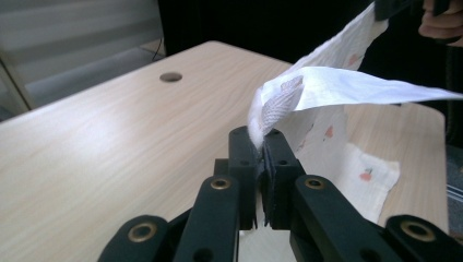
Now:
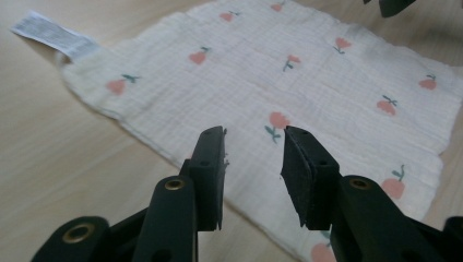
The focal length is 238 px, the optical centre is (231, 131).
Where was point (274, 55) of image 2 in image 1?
hidden
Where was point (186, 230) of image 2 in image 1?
on the gripper
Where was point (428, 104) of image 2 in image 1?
[362, 192]
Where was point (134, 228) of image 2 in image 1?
on the gripper
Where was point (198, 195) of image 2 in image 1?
on the gripper
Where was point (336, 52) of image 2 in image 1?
hidden
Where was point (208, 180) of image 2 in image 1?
on the gripper
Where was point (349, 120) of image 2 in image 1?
hidden
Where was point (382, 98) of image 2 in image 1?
hidden
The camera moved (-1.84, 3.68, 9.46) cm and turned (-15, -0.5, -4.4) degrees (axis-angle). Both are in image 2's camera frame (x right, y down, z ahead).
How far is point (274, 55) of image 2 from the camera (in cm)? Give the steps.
Same point in image 1: hidden, so can't triangulate
Depth by eye ≈ 24.7 cm
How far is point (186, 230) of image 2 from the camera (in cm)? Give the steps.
Same point in image 1: it moves with the camera, so can't triangulate
Depth by eye ≈ 5.5 cm
